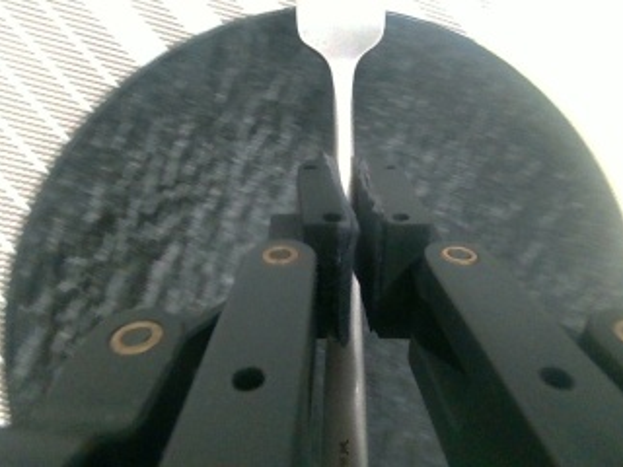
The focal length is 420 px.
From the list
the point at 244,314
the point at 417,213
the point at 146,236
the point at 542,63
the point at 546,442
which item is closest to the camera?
the point at 546,442

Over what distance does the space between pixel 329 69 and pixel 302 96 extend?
1.7 cm

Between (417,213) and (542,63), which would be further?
(542,63)

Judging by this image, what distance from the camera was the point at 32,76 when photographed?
0.475 feet

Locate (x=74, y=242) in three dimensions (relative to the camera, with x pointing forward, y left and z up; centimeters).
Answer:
(13.1, 7.4, -0.3)

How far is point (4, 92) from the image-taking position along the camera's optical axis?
0.469 ft

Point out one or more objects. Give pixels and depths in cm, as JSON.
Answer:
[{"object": "metal fork", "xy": [339, 59], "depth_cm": 13.0}]

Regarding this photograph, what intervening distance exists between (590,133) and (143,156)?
181 millimetres

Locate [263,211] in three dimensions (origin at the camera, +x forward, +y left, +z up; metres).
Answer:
(0.147, 0.017, 0.008)

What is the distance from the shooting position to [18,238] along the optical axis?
12.7 centimetres

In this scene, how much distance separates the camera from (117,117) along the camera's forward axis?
13.0cm

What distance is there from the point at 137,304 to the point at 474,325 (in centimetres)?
11.0

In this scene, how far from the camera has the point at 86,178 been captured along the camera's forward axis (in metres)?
0.130

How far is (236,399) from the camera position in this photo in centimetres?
5.2

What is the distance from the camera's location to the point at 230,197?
14.3cm

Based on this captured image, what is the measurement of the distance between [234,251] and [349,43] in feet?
0.252

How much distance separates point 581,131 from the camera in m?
0.179

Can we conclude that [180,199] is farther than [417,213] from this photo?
Yes
